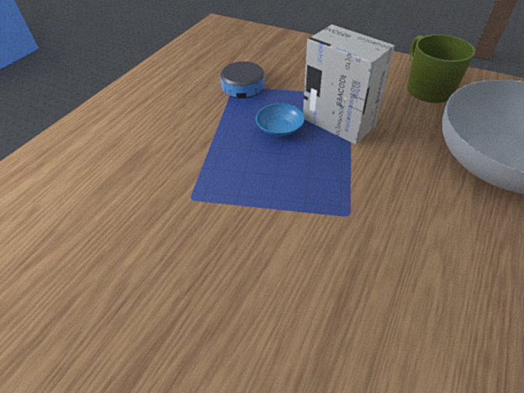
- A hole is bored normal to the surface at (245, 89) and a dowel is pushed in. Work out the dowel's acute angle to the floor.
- 1 deg.
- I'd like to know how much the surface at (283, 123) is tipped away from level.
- 1 deg.
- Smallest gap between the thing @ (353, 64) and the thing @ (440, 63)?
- 12 cm.
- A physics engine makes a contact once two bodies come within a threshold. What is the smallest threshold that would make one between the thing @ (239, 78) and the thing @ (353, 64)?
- 11 cm.
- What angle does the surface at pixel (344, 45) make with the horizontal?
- 0 deg.
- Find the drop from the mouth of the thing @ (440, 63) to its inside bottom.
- 8 cm.
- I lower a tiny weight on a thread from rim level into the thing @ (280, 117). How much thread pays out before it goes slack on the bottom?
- 2 cm.
